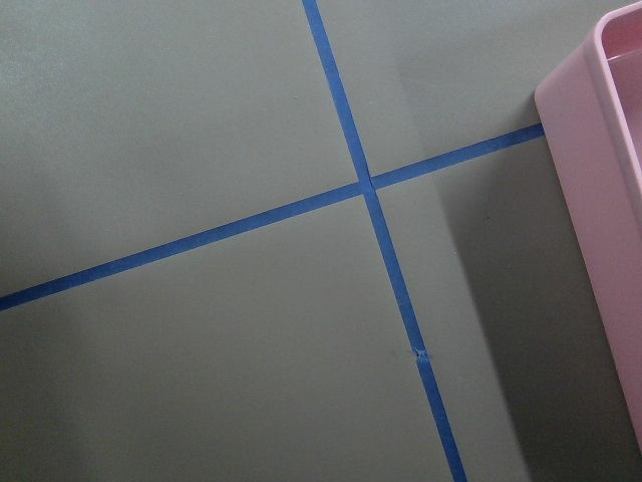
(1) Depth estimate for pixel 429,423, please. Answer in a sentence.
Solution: Pixel 429,423 is at a depth of 14.2 in.
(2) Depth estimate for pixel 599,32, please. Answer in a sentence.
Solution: Pixel 599,32 is at a depth of 9.7 in.
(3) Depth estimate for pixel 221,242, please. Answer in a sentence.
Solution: Pixel 221,242 is at a depth of 14.1 in.
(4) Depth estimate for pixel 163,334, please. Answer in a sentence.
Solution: Pixel 163,334 is at a depth of 14.3 in.
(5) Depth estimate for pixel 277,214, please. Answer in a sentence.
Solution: Pixel 277,214 is at a depth of 14.0 in.
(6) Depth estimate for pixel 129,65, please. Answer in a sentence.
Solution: Pixel 129,65 is at a depth of 13.9 in.
